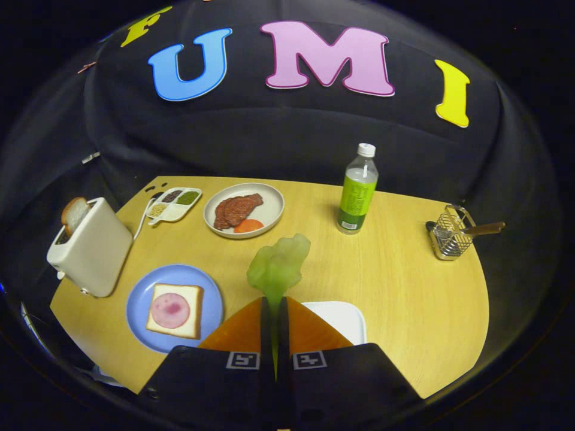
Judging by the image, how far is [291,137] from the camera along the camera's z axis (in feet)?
1.820

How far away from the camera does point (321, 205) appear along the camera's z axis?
0.510 metres

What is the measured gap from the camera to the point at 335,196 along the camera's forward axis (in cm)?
54.4

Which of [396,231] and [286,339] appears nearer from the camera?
[286,339]

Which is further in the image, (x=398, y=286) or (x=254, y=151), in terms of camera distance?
(x=254, y=151)

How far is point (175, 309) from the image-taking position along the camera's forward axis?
0.251m

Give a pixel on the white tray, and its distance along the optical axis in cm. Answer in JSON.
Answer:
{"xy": [343, 317], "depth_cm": 26.2}

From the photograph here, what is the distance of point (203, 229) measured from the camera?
1.476ft

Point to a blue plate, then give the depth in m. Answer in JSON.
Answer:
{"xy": [141, 299], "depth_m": 0.263}

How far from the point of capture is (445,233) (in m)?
0.367

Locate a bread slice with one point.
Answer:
[74, 214]

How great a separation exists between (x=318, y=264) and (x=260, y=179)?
0.399m

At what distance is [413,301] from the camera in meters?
0.279

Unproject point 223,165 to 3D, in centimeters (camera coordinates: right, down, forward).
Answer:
(-23.1, -21.1, 66.6)

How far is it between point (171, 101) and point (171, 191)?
37.9 cm

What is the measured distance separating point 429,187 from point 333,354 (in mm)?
751

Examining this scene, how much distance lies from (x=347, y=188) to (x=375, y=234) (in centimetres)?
15.4

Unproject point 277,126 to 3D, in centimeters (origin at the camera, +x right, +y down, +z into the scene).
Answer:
(-2.6, -30.8, 53.2)

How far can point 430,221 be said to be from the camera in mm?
443

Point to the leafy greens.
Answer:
[279, 266]

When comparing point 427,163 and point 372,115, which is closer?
point 372,115

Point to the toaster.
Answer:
[91, 248]

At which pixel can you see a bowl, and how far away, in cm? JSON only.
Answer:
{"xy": [272, 206], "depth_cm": 50.7}
